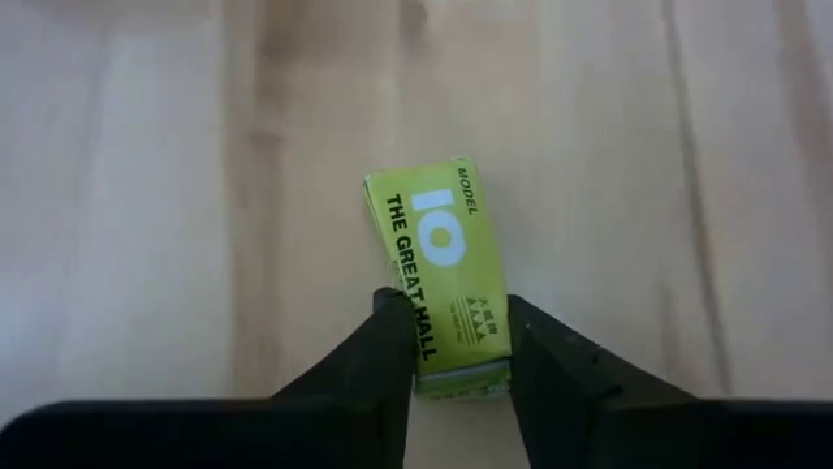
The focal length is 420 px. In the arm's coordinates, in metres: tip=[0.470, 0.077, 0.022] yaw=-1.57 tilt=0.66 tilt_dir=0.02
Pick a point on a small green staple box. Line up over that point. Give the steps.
Small green staple box: pixel (440, 282)
Spot straight below the gripper: (459, 312)
Gap right in the image ≈ -0.005 m
Gap up in the image ≈ 0.006 m
Image right, in the arm's axes = (cos(yaw), sin(yaw)) = (cos(-1.57), sin(-1.57)) = (0.001, -1.000)
Image up, in the arm's axes = (-sin(yaw), cos(yaw)) = (1.000, 0.001)
Move = gap right × image right + gap up × image up = -0.005 × (0.001, -1.000) + 0.006 × (1.000, 0.001) = (0.006, 0.005) m
Goal = tip + move = (0.470, 0.077) + (0.006, 0.005) = (0.476, 0.082) m
Length of the move = √(0.006² + 0.005²) = 0.008 m
Lined up to begin with (within 0.02 m)? 0.008 < 0.02, so yes
